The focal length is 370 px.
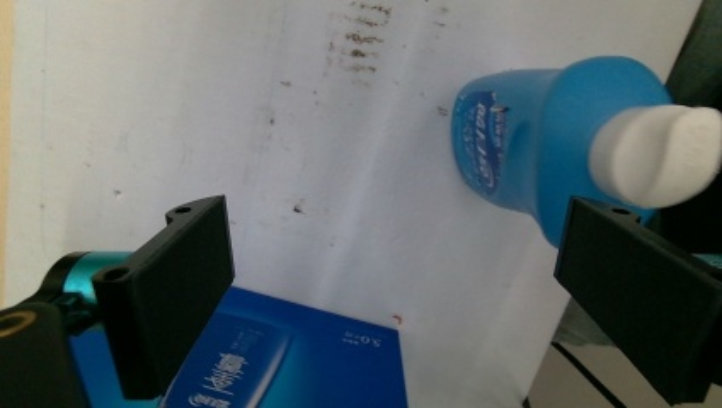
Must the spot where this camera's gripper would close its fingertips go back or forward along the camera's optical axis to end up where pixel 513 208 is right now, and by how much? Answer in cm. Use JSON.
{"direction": "forward", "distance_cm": 9.8}

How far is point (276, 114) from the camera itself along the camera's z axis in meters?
0.297

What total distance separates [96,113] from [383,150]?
0.774ft

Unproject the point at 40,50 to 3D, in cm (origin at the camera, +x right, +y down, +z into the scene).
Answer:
(-25.1, -12.1, 28.7)

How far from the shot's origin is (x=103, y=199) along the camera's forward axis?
0.315m

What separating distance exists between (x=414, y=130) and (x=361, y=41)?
0.260ft

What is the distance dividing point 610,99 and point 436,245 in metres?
0.205

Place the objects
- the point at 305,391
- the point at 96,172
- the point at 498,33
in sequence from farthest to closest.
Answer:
the point at 96,172 > the point at 498,33 > the point at 305,391

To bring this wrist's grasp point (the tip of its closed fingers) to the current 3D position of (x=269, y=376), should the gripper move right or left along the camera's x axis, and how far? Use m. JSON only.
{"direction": "left", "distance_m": 0.070}

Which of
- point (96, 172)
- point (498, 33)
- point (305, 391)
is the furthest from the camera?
point (96, 172)

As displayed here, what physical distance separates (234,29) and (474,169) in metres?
0.208

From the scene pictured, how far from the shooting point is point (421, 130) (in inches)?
11.76

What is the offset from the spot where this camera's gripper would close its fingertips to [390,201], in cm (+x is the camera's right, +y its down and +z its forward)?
(1.5, -1.0, 19.9)

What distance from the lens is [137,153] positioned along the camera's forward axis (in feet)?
1.001

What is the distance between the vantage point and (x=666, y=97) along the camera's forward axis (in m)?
0.137

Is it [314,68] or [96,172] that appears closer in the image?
[314,68]

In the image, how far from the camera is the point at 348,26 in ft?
0.921

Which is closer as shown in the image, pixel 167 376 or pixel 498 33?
pixel 167 376

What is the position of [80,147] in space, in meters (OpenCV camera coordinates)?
(-0.233, -0.048, 0.305)

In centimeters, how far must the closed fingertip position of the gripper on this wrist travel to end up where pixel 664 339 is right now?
6.8

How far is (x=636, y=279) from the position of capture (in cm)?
7.6

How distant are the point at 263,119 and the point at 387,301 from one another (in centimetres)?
19.1

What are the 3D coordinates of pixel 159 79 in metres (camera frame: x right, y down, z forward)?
(-0.160, -0.099, 0.291)

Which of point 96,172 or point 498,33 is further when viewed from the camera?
point 96,172

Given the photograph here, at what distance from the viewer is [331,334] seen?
30.7 cm

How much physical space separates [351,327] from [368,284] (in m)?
0.040

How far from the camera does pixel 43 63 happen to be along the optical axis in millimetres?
289
